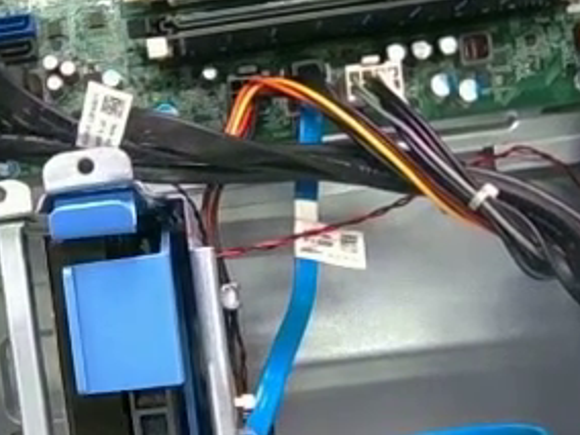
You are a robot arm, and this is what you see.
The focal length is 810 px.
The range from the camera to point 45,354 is 0.160 meters.
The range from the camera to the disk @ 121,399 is 0.158 meters.
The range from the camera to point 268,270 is 0.316 meters.
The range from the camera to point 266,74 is 0.293 meters.
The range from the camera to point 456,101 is 0.306 meters.
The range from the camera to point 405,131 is 0.255 meters.
